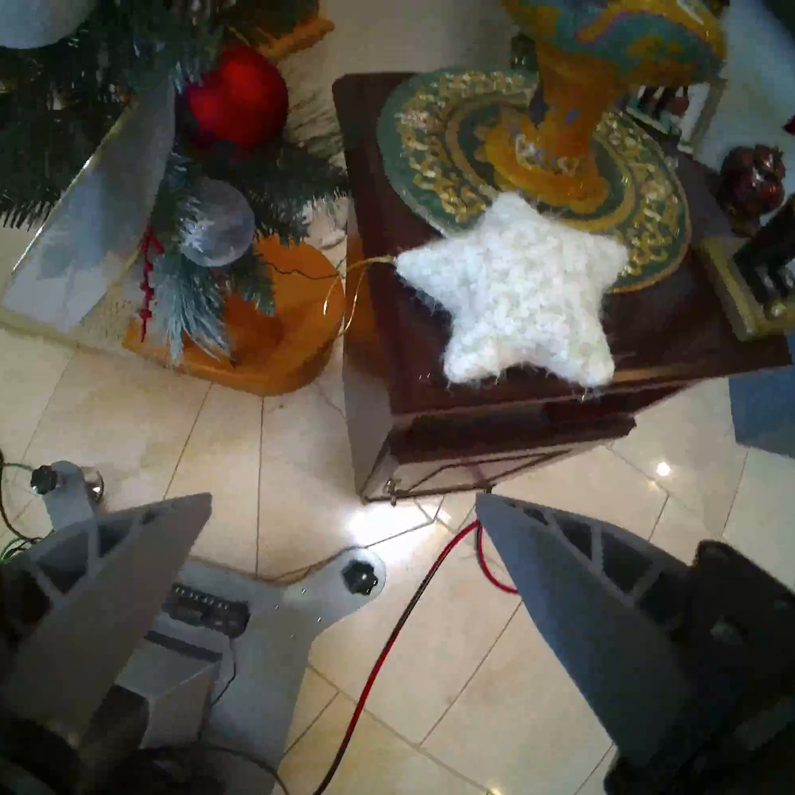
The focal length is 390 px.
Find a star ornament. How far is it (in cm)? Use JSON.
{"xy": [520, 283], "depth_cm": 18.0}
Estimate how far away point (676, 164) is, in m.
0.284
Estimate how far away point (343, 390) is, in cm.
94.7
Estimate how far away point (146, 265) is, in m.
0.333
